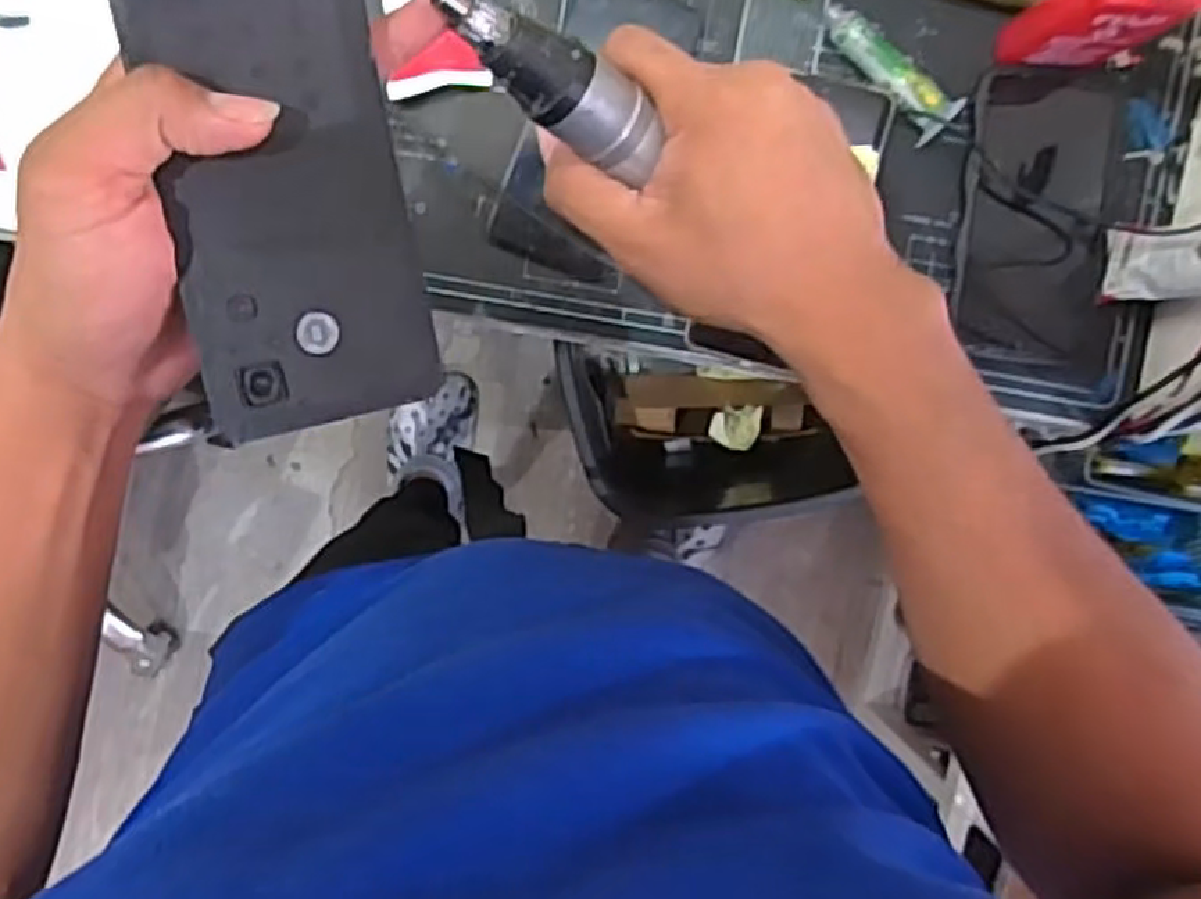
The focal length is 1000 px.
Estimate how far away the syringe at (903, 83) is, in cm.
55.0
